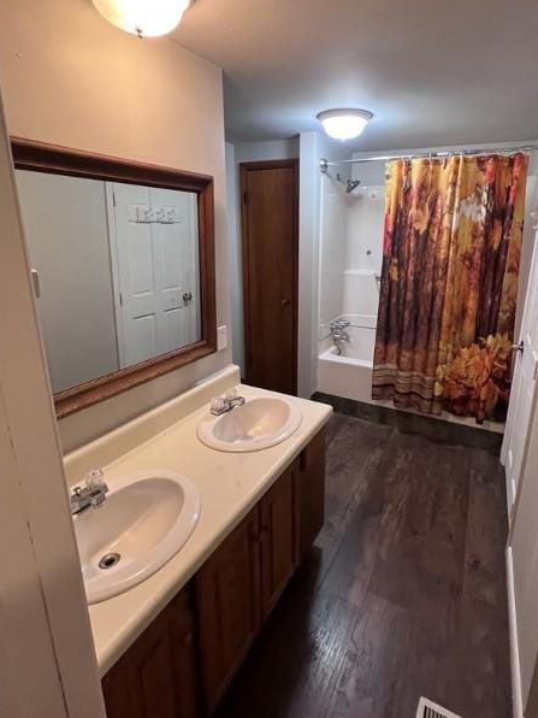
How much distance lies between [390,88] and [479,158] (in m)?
1.11

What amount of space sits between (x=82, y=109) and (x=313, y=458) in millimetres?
1569

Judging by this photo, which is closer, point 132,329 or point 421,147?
point 132,329

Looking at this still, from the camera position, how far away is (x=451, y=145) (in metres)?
2.89

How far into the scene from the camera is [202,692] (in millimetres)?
1316

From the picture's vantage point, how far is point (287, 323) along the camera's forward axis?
11.2 ft

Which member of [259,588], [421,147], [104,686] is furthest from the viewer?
[421,147]

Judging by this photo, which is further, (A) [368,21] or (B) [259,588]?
(B) [259,588]

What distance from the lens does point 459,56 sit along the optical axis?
1370 mm

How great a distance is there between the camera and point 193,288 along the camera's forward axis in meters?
1.76

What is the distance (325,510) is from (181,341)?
132 centimetres

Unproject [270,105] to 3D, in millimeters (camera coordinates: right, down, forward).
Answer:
(8, -1420, 2059)

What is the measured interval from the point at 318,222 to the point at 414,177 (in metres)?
0.76

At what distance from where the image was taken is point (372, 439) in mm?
3024

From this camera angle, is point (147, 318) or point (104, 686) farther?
point (147, 318)

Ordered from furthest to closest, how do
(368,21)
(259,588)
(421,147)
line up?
(421,147), (259,588), (368,21)

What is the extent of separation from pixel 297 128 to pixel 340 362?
6.02ft

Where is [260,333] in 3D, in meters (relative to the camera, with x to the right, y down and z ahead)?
(-0.07, -0.25, 3.57)

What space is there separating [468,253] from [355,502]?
183cm

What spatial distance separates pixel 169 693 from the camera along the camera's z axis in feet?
3.82

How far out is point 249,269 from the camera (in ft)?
11.3

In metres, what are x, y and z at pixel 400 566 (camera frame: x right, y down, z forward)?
(0.64, 0.99, 1.97)

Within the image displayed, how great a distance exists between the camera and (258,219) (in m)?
3.27
